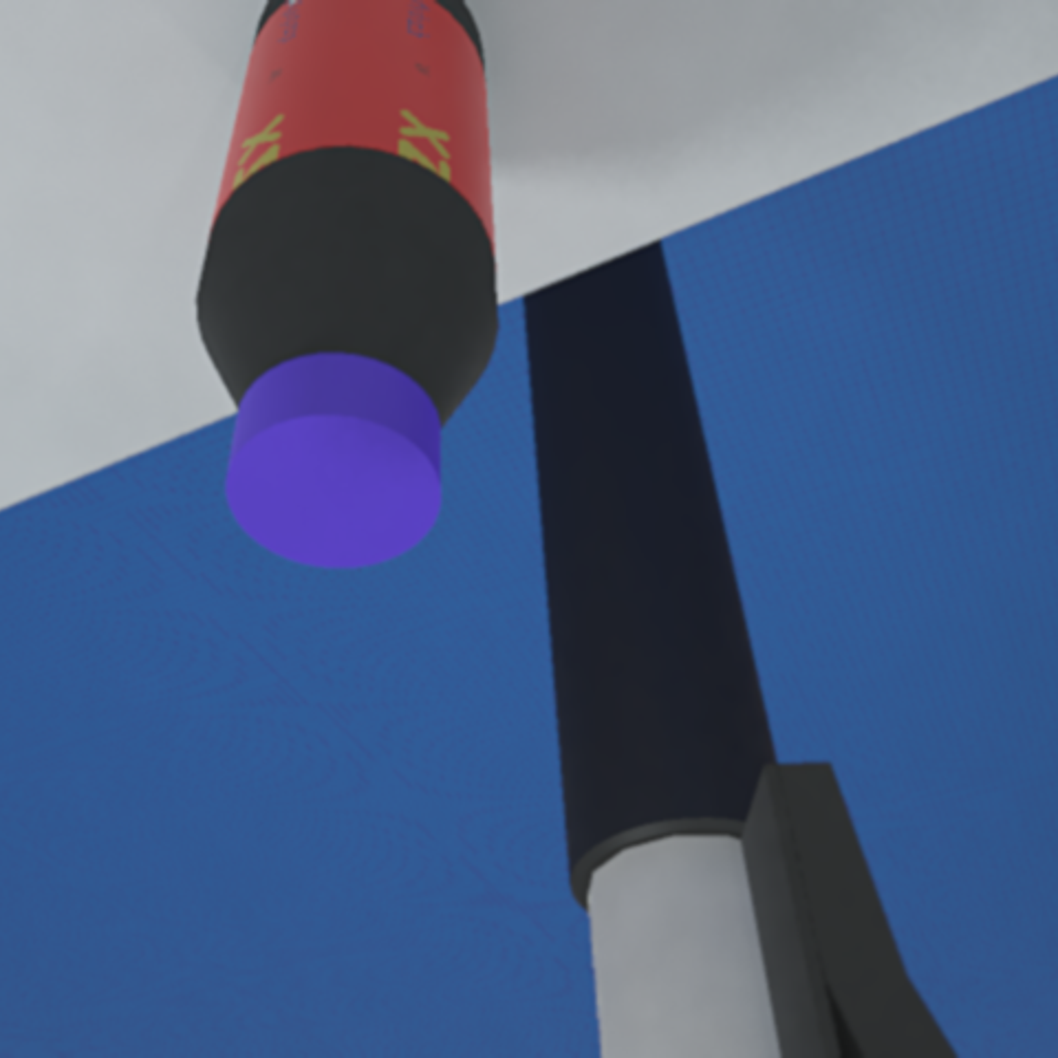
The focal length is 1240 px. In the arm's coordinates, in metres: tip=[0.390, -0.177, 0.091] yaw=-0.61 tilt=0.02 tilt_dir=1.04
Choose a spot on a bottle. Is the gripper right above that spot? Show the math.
Bottle: at (351, 272)
Where the gripper would land: (380, 426)
Offset right in the picture ≈ -0.005 m
Offset up in the picture ≈ 0.006 m
Picture right, in the arm's axes = (cos(yaw), sin(yaw)) = (cos(-0.61), sin(-0.61)) = (0.820, -0.573)
Picture up, in the arm's axes = (-sin(yaw), cos(yaw)) = (0.573, 0.820)
Move = offset right * picture right + offset up * picture up = -0.005 * (0.820, -0.573) + 0.006 * (0.573, 0.820) = (-0.001, 0.008) m
New position = tip + move = (0.390, -0.177) + (-0.001, 0.008) = (0.389, -0.169) m
Length of the move = sqrt((-0.001)^2 + 0.008^2) = 0.008 m
Lined up (within 0.02 m)? 0.008 < 0.02, so yes
